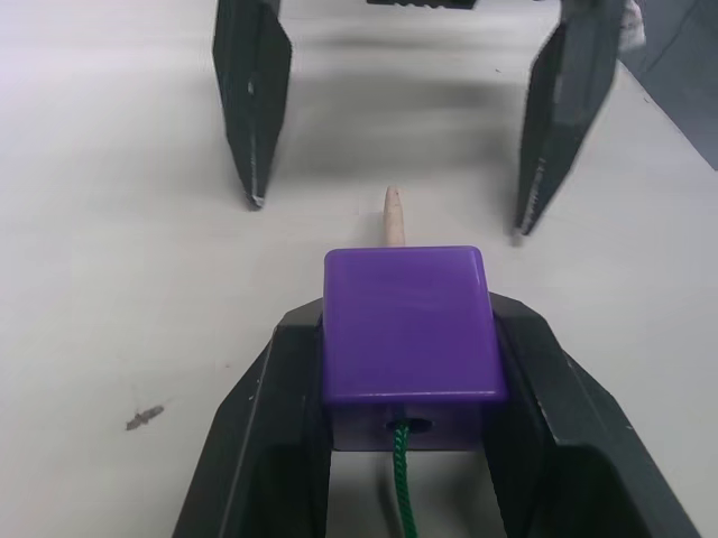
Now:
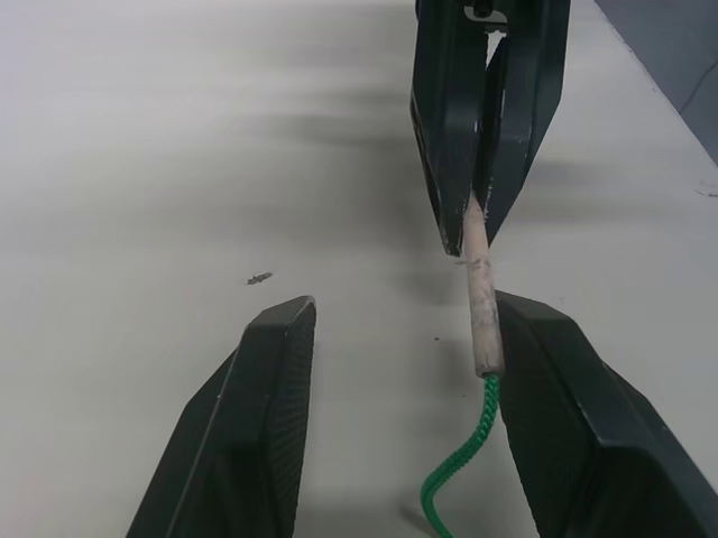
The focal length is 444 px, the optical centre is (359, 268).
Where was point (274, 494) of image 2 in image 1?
on the gripper
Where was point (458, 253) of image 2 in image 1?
moved
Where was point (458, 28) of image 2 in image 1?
out of view
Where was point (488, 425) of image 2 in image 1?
on the gripper
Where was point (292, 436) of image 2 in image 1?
on the gripper
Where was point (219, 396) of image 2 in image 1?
on the gripper
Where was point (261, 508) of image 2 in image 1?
on the gripper
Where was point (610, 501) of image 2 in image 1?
on the gripper
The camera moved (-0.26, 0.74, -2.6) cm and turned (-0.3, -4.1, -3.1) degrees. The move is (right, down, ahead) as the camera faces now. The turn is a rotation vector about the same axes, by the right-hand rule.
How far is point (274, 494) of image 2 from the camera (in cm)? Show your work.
In image 1: it moves with the camera, so can't triangulate
Depth by eye: about 6.3 cm
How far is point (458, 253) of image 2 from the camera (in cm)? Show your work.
In image 1: it moved, so can't triangulate
Depth by eye: about 10.4 cm
